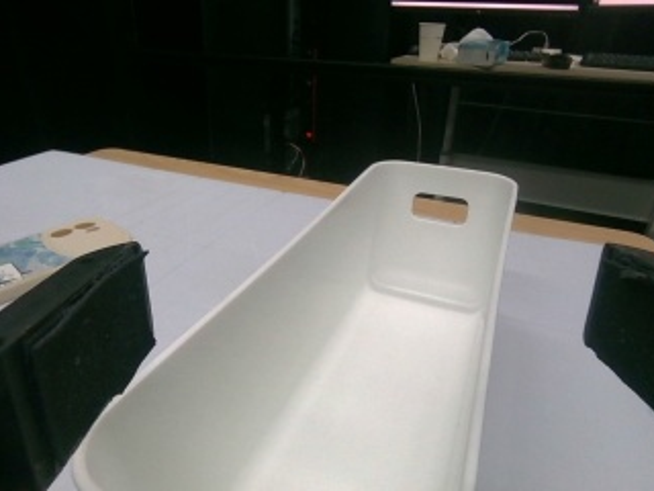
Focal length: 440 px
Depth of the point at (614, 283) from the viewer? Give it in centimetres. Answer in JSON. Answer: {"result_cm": 8.3}
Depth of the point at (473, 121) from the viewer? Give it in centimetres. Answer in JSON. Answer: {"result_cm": 176.9}
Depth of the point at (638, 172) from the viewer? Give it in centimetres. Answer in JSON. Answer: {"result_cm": 160.8}
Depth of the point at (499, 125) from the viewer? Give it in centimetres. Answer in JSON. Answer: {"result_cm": 174.2}
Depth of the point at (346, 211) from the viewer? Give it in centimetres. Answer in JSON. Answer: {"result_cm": 27.2}
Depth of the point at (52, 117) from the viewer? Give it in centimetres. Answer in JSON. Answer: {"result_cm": 139.9}
